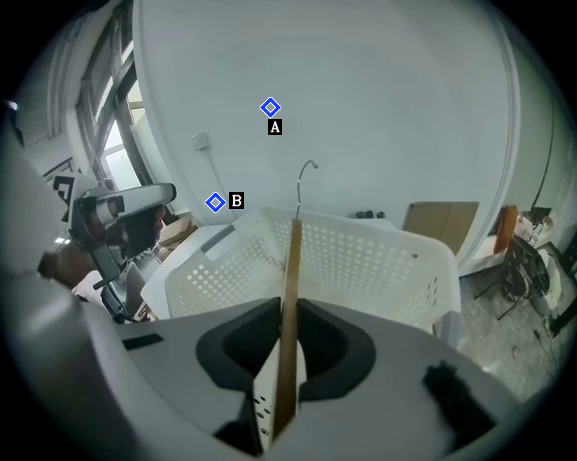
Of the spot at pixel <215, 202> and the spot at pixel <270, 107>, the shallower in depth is the spot at pixel <270, 107>.
